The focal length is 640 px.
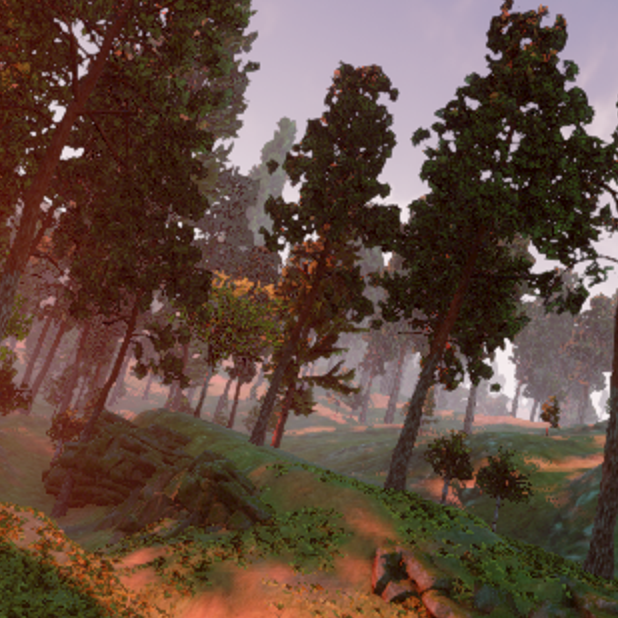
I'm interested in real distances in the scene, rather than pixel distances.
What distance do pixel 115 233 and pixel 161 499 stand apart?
1964 centimetres

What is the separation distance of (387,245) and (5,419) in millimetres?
47692

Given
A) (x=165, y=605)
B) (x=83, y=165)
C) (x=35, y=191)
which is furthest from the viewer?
(x=83, y=165)

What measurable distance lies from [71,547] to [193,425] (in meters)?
21.2

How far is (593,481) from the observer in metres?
47.1

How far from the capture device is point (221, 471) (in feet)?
116

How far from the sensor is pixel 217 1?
150 ft

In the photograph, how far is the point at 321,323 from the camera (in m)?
61.7

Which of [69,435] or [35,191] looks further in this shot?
[69,435]

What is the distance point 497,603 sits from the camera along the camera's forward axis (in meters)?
27.5

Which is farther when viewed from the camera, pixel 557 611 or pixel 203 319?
pixel 203 319

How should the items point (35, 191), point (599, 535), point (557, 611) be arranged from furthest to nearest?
point (35, 191)
point (599, 535)
point (557, 611)

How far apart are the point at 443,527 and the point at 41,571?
16906 mm

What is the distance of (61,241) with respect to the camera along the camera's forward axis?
4978 cm

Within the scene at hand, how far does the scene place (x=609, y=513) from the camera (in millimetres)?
34341

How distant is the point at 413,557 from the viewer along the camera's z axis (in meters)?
29.1

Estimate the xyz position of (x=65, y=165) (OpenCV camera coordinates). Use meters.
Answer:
(-19.56, -11.66, 48.55)

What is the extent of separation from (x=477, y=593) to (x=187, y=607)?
11543mm

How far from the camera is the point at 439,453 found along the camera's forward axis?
47.9m

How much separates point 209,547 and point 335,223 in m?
21.5

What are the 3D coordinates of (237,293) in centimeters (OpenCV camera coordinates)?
(-623, -177, 5395)

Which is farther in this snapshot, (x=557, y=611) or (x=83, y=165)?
(x=83, y=165)

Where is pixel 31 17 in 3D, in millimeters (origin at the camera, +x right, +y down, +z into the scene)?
(-20269, -21249, 42260)
